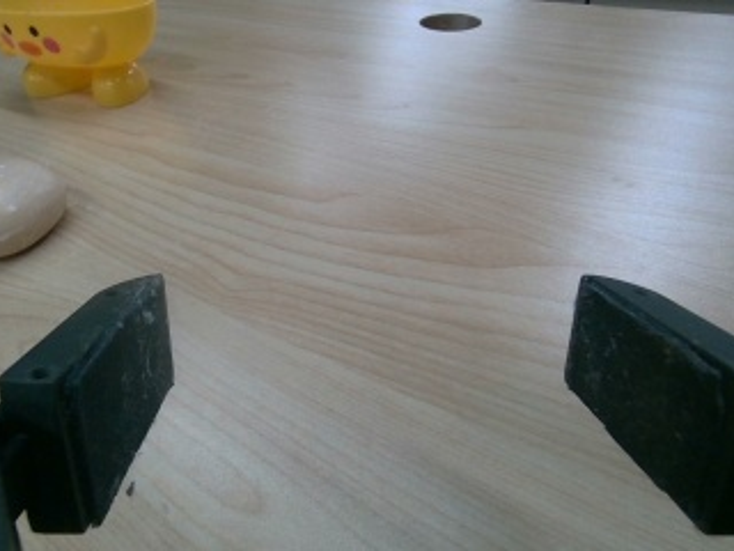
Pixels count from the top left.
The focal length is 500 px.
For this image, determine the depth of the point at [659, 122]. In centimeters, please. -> 26.8
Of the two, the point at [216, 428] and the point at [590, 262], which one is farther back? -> point at [590, 262]
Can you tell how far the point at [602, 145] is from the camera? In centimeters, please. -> 25.2
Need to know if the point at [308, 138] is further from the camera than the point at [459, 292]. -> Yes
